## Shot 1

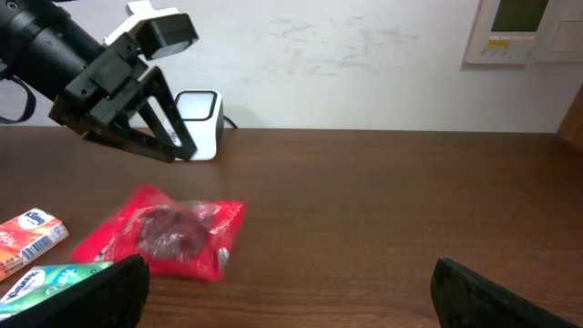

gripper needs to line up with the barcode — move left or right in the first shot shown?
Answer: left
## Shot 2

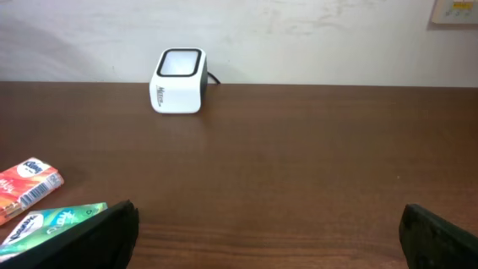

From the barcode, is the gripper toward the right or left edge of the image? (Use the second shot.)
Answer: right
